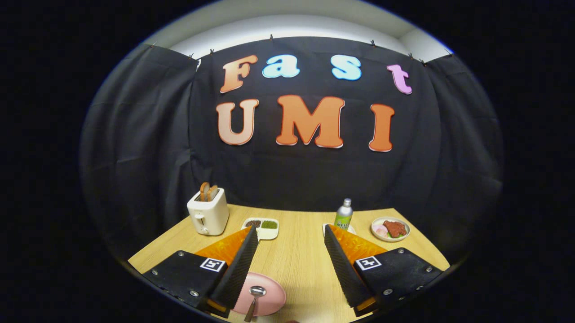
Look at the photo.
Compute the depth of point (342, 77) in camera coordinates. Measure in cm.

65.4 centimeters

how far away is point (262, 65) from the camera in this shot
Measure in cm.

70.5 centimeters

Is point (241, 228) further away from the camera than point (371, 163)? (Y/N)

N

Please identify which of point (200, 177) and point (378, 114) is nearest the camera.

point (378, 114)

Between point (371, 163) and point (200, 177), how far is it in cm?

112.9 centimeters

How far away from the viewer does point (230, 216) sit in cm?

67.3 centimeters

